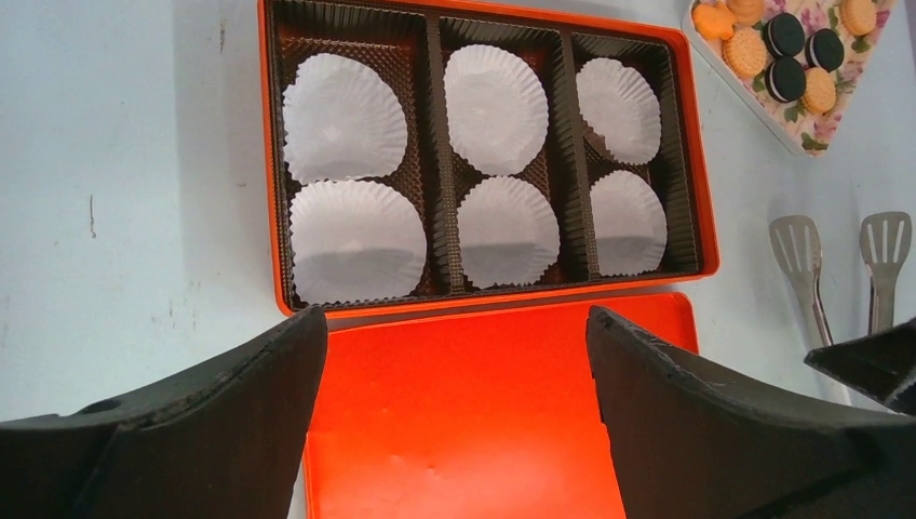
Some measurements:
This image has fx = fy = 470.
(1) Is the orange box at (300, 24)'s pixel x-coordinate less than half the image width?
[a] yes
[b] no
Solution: a
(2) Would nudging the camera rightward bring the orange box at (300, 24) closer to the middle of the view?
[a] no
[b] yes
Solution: a
